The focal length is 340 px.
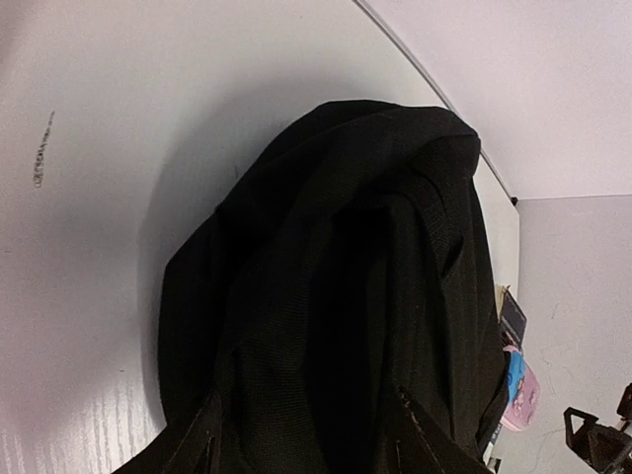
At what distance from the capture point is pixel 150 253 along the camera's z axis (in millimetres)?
118

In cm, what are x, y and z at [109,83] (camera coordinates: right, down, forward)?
(-7.6, -5.6, 10.4)

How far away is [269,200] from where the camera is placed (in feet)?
0.378

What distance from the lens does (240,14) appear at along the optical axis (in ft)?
0.491

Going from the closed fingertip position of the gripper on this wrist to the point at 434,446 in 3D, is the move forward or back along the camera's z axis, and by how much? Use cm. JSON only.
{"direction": "back", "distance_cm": 3.3}

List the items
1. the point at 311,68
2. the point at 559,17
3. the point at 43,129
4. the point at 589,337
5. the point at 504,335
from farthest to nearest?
the point at 589,337 → the point at 504,335 → the point at 559,17 → the point at 311,68 → the point at 43,129

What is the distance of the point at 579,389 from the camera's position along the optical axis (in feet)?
1.987

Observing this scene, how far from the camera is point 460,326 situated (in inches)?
7.05

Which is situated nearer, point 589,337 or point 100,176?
point 100,176

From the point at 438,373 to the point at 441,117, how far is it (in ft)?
0.496

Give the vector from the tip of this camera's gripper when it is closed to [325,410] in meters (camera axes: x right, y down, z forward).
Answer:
(0.005, 0.007, 0.006)

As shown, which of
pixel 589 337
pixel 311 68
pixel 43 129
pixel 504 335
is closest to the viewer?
pixel 43 129

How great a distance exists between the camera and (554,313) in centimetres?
70.1

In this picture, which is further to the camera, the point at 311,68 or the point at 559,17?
the point at 559,17

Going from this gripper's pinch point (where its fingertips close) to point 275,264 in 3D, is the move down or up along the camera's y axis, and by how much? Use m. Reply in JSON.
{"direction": "up", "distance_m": 0.042}

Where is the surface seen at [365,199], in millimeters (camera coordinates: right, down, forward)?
(20, -11, 114)

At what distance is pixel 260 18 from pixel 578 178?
77.9cm

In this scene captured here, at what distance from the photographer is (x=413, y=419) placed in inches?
2.86

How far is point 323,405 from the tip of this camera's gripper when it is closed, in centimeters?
1.0

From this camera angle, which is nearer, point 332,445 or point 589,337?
point 332,445

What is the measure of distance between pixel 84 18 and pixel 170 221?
92 mm

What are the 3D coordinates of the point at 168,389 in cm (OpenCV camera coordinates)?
(-5.1, 5.8, 10.6)

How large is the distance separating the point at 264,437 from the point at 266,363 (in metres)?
0.025

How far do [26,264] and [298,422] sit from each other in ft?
0.334

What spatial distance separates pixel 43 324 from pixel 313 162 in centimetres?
10.9

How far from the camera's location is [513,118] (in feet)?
1.434

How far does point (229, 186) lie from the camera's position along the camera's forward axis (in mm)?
146
